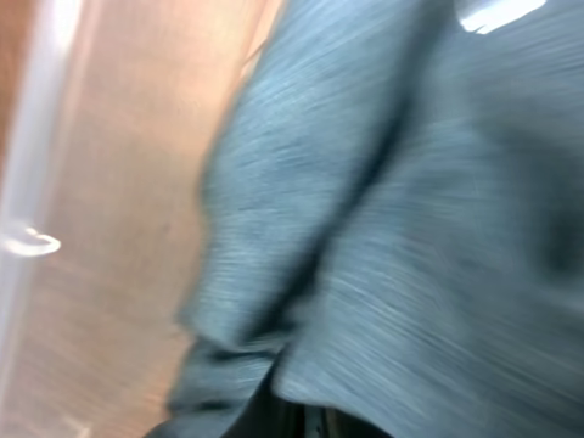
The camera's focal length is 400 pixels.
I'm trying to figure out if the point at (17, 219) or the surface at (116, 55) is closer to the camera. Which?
The surface at (116, 55).

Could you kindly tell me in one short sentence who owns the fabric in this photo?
I'm sorry, but I can't tell who owns the fabric from a photo.

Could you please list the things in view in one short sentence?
I can see blurry, folded grey-blue fabric, a brownish-orange surface, and a pale, shiny strip along the left side.

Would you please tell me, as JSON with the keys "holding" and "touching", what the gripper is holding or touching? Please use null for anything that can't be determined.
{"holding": null, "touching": null}

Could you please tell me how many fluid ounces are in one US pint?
16 US fluid ounces.

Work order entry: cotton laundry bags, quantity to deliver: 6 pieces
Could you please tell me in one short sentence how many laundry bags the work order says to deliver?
The work order says to deliver 6 pieces.

